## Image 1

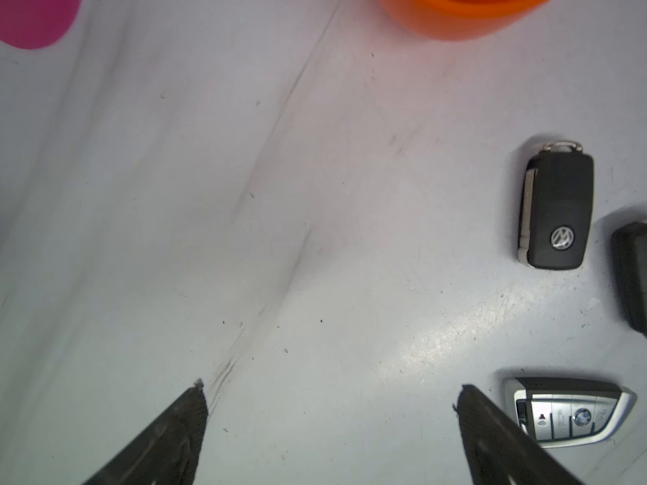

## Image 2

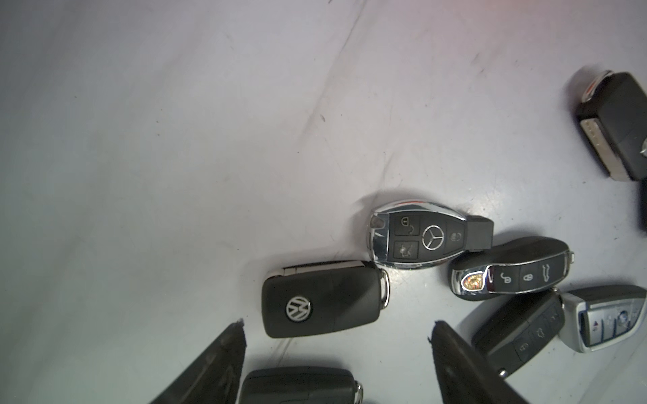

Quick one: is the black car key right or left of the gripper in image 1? right
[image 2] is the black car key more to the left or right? right
